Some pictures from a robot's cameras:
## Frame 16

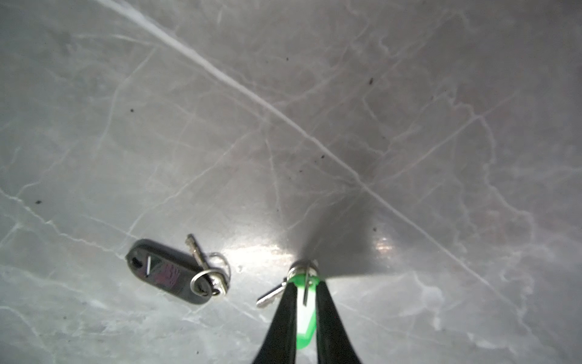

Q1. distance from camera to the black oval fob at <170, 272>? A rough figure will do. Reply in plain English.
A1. Looks like 11 cm.

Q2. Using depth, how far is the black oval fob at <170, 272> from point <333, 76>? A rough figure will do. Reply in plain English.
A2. 12 cm

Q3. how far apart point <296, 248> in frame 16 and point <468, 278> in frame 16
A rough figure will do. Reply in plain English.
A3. Approximately 8 cm.

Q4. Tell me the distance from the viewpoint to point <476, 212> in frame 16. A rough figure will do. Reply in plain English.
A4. Around 9 cm.

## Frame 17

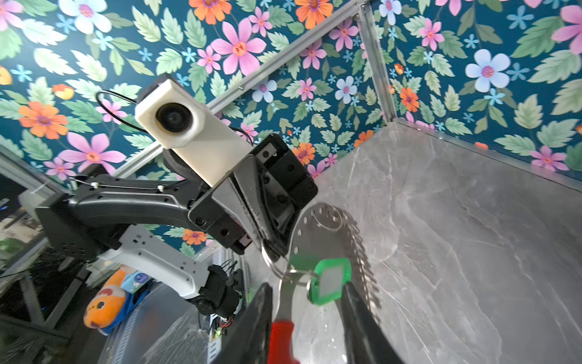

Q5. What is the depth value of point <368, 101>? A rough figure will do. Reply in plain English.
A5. Roughly 80 cm from the viewpoint.

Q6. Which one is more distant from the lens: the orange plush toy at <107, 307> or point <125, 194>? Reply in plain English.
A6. It would be the orange plush toy at <107, 307>.

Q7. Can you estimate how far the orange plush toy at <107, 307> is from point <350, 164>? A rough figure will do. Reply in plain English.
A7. Close to 97 cm.

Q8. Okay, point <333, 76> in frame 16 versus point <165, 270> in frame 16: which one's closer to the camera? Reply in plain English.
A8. It's point <333, 76> in frame 16.

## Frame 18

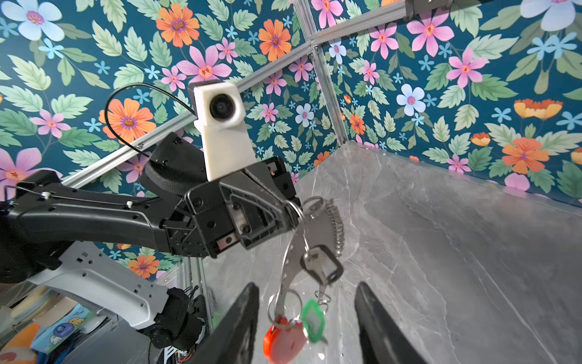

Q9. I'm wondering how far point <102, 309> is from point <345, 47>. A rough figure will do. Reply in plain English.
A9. About 84 cm apart.

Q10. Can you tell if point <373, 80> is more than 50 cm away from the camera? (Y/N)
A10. Y

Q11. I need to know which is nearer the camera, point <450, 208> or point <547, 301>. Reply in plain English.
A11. Point <547, 301> is closest.

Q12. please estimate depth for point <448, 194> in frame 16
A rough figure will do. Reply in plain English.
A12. Maybe 9 cm.

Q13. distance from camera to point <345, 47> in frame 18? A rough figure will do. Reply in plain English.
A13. It's 67 cm away.

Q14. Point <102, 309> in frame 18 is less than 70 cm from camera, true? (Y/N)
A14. Y

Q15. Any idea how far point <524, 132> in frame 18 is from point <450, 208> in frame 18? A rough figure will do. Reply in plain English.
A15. My estimate is 20 cm.

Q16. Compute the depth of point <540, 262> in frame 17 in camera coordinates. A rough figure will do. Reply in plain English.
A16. Close to 33 cm.

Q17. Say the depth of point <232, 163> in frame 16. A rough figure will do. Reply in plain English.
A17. Roughly 9 cm from the viewpoint.

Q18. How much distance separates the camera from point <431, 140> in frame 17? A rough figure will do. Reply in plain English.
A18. I'd say 63 cm.

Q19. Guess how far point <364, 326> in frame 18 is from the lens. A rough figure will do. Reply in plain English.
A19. I'd estimate 8 cm.

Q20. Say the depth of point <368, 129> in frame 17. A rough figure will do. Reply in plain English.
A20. 86 cm or so.

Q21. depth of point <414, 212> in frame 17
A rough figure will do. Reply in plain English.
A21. Close to 50 cm.

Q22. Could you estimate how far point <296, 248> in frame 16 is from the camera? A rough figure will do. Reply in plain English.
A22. Somewhere near 10 cm.

